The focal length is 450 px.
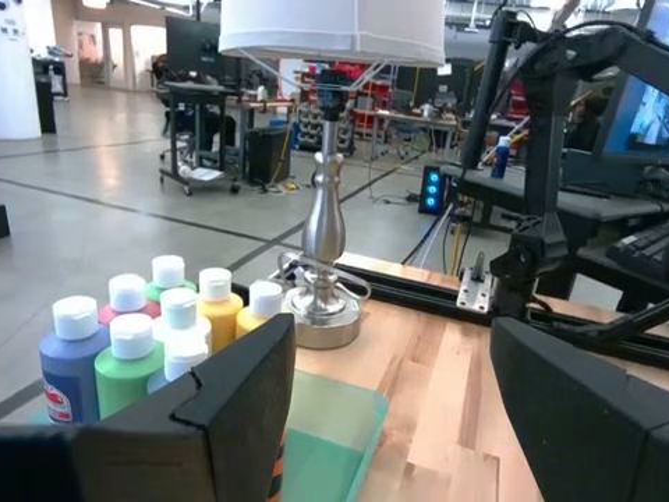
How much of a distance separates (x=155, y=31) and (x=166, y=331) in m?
6.747

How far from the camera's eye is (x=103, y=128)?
20.028ft

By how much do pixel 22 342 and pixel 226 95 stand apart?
2.691m

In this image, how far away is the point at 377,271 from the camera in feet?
2.787

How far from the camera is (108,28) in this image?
6.014 metres

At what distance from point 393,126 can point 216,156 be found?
2644 mm

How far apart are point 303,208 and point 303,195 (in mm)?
443

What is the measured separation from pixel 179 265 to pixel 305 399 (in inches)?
6.96

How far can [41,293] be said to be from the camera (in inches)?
92.43

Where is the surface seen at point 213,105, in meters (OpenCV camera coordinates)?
(-1.117, -1.354, 4.254)

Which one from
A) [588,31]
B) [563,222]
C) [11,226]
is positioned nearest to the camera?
[588,31]

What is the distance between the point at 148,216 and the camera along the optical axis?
3532 millimetres

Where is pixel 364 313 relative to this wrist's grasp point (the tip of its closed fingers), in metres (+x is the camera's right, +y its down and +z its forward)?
(0.033, 0.077, 0.599)

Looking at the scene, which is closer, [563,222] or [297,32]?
[297,32]

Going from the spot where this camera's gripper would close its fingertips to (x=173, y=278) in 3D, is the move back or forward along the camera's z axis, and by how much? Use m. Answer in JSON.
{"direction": "forward", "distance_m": 0.306}

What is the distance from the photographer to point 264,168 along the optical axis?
4.671 metres

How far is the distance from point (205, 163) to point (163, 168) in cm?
41.0

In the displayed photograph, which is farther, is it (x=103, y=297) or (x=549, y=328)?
(x=103, y=297)

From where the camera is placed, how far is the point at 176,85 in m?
3.685

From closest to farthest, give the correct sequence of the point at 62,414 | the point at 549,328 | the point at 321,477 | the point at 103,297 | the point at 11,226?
the point at 62,414, the point at 321,477, the point at 549,328, the point at 103,297, the point at 11,226

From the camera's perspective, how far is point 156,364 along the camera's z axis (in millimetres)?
317

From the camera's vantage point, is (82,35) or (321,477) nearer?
(321,477)

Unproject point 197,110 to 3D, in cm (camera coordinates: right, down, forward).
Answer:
(-123.8, -126.6, 414.0)

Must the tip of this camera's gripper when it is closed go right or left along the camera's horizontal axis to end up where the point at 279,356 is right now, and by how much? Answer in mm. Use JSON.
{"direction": "left", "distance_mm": 26}

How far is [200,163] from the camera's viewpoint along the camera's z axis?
15.078ft

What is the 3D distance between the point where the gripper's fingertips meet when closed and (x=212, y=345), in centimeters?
31.6

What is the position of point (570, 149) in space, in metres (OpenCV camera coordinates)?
(0.576, -0.246, 1.074)
